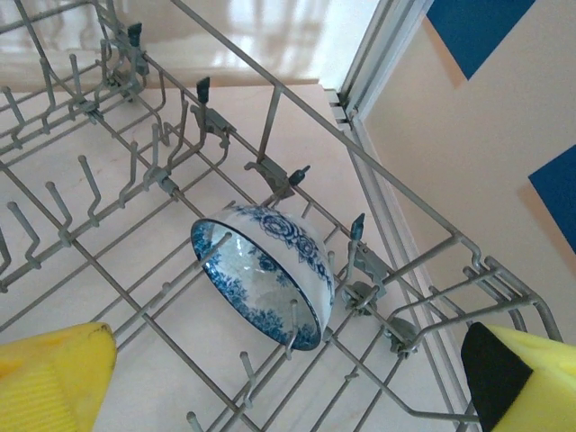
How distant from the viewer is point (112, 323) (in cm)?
28.2

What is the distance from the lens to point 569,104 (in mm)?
256

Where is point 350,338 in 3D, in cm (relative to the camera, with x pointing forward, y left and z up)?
(30.9, -5.6, -10.8)

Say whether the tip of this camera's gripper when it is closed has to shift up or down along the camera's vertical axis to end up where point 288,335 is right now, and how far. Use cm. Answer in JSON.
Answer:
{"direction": "down", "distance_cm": 5.6}

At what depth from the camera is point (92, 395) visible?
8.5 centimetres

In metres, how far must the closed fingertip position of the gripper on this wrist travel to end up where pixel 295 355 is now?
0.222

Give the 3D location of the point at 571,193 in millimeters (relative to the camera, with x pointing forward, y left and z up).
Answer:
(263, -214, 17)

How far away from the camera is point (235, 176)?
1.220 ft

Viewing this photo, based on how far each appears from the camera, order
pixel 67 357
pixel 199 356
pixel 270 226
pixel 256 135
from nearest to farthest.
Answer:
pixel 67 357, pixel 270 226, pixel 199 356, pixel 256 135

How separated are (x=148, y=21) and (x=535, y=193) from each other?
15.35 inches

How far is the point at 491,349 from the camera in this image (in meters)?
0.083

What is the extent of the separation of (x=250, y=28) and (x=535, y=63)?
27.5cm

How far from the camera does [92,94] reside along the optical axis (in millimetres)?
365

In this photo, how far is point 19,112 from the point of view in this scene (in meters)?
0.326

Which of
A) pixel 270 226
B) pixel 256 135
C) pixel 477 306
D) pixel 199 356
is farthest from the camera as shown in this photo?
pixel 256 135

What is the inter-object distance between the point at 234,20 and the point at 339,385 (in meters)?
0.372

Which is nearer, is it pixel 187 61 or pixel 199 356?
pixel 199 356

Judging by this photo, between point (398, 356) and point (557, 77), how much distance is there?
25.2 centimetres

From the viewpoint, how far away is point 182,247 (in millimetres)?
309

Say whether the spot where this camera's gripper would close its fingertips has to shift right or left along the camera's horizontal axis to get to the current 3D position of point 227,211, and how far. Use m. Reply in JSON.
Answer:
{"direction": "left", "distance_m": 0.039}

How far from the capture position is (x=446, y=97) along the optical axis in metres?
0.364

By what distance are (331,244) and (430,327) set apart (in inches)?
4.70

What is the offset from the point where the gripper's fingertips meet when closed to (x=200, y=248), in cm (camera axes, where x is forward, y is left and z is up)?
(17.6, 6.7, 0.9)

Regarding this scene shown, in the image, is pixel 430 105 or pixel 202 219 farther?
pixel 430 105

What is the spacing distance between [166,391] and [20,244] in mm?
180

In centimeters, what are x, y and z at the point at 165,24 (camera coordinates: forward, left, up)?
(35.8, 12.3, 19.5)

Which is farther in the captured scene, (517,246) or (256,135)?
(256,135)
